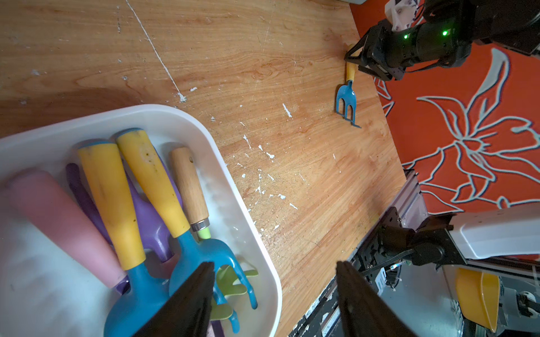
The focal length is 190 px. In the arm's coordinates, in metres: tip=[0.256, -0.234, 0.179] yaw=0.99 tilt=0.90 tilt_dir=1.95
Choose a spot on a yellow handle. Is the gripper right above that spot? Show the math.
Yellow handle: pixel (100, 156)
Going straight down, the gripper lands at: (200, 238)
Error right in the picture ≈ -0.089 m
Error up in the picture ≈ 0.067 m
Picture right, in the arm's axes = (cos(yaw), sin(yaw)) = (cos(0.99), sin(0.99)) = (0.549, 0.836)
Picture up, in the arm's axes = (-sin(yaw), cos(yaw)) = (-0.836, 0.549)
Move = error right × picture right + error up × picture up = -0.089 × (0.549, 0.836) + 0.067 × (-0.836, 0.549) = (-0.105, -0.038) m
New position = tip + move = (0.256, -0.234) + (-0.105, -0.038) = (0.151, -0.272) m
Distance to move = √((-0.105)² + (-0.038)²) = 0.112 m
Lined up (within 0.02 m)? 0.112 ≥ 0.02, so no
